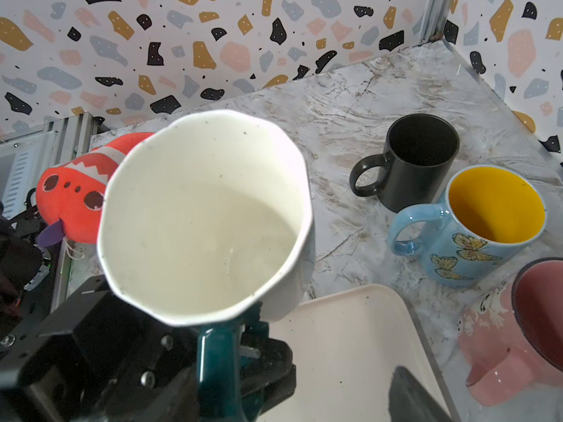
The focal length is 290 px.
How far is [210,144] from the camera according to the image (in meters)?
0.14

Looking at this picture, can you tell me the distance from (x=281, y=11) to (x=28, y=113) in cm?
52.0

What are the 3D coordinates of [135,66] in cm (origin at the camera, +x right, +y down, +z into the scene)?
(-27.3, -25.3, 56.0)

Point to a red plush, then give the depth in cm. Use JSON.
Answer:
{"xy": [75, 186], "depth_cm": 38.3}

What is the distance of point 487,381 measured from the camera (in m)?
0.21

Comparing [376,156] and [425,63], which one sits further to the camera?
[425,63]

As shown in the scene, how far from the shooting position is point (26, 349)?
115 mm

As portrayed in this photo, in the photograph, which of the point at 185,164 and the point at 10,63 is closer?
the point at 185,164

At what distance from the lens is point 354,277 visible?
360mm

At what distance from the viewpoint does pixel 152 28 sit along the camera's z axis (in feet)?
1.71

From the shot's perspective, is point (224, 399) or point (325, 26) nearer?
point (224, 399)

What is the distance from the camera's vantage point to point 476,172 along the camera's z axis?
0.28 meters

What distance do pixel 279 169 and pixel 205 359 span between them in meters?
0.08

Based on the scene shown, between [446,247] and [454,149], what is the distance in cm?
11.3

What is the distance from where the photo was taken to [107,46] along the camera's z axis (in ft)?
1.73

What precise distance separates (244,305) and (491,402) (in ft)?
0.75

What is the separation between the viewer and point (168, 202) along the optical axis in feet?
0.46

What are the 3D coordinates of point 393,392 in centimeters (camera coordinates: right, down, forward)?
(3.6, 5.4, 8.9)
